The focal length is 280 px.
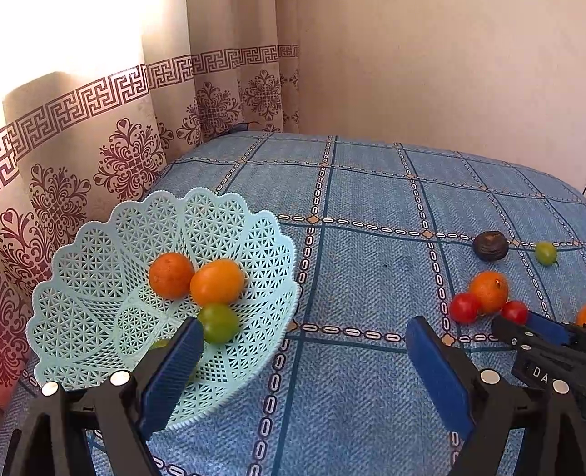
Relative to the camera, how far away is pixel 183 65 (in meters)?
0.392

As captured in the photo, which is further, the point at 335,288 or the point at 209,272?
the point at 335,288

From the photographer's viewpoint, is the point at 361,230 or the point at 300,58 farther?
the point at 300,58

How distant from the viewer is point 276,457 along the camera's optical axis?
128 millimetres

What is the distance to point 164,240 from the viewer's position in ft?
0.821

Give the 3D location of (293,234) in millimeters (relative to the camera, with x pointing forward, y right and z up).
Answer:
(282, 1, 3)

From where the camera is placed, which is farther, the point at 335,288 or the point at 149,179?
the point at 149,179

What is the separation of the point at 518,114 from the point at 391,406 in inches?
48.69

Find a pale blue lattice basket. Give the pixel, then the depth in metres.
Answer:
[79,311], 0.180 metres

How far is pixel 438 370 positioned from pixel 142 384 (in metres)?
0.096

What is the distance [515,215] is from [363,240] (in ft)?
0.792

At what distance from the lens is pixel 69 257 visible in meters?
0.191

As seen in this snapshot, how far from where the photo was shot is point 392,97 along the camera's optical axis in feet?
3.062

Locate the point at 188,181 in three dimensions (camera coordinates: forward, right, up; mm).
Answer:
(364, -144, 79)

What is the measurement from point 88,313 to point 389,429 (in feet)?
0.810

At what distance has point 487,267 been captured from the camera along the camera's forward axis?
24.0 centimetres

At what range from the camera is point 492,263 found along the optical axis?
9.58 inches

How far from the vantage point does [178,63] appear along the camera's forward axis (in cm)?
38.4
